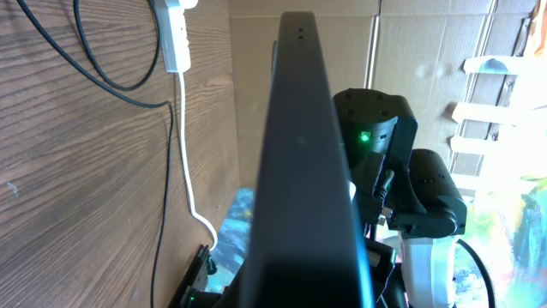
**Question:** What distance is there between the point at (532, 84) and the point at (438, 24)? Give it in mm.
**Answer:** 345 millimetres

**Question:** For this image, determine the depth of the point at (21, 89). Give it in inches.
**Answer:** 9.5 inches

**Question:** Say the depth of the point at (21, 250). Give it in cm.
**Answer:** 24.8 centimetres

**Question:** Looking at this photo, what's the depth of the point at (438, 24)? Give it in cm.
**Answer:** 80.4 centimetres

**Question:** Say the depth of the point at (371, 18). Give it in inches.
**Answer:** 32.2 inches

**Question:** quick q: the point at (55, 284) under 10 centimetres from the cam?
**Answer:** No

